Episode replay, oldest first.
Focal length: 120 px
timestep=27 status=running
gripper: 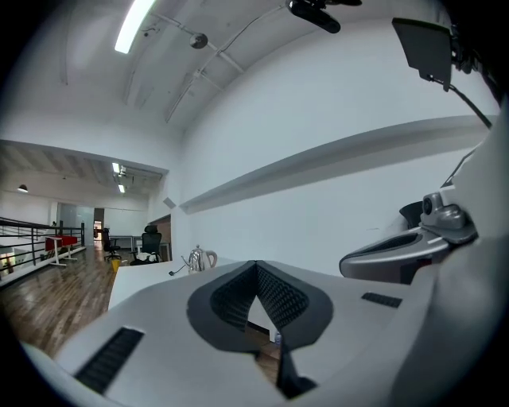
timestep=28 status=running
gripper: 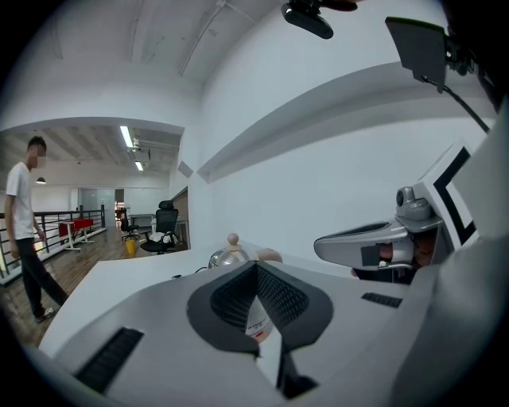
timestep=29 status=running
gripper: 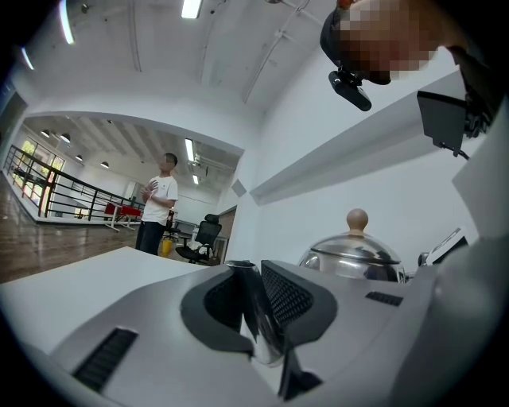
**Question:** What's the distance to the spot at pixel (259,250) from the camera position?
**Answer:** roughly 117.3 cm

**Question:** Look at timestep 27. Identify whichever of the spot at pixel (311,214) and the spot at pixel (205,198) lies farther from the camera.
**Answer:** the spot at pixel (205,198)

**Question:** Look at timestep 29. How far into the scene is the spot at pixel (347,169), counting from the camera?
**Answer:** roughly 52.0 cm

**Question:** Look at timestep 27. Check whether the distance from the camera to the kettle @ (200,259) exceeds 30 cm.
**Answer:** yes

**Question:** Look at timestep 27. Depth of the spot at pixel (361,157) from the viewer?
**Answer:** roughly 54.7 cm

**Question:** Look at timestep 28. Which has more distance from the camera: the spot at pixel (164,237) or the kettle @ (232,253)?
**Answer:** the spot at pixel (164,237)

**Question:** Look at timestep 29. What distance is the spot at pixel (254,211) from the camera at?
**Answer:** roughly 145.2 cm

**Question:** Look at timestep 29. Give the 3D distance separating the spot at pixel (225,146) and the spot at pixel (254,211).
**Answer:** roughly 104.0 cm

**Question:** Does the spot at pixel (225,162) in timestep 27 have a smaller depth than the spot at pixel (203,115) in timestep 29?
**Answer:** yes

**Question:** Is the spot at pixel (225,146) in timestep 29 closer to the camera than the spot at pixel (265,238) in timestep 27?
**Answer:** no

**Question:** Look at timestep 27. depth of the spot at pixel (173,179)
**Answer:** roughly 183.8 cm

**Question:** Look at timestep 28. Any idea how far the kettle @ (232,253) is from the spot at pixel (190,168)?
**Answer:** roughly 146.6 cm

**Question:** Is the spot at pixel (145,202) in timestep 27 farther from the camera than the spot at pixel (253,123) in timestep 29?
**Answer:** yes

